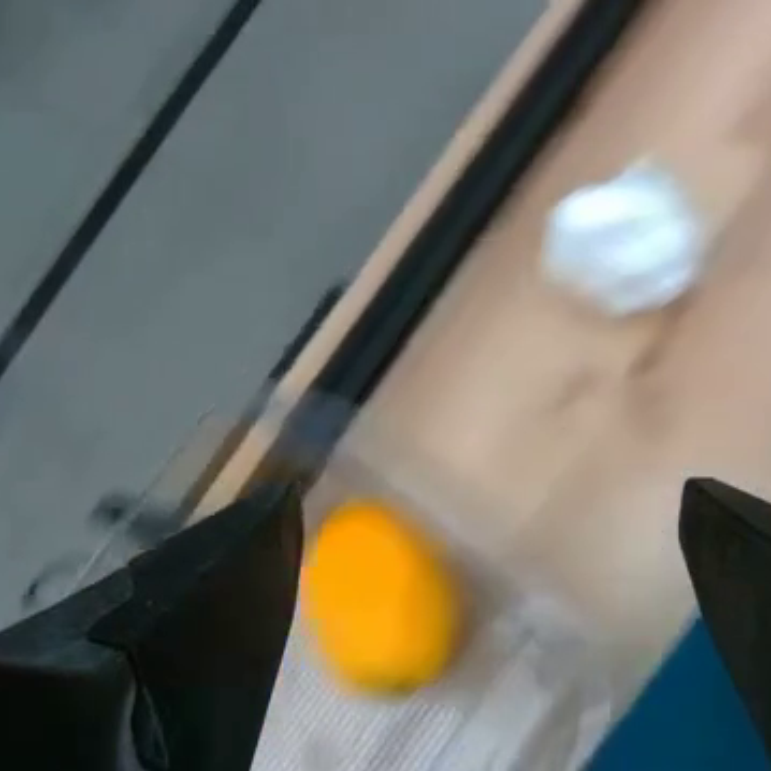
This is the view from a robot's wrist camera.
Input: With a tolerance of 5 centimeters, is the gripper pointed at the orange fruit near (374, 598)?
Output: No.
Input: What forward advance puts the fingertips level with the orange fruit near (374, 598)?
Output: 0.110 meters.
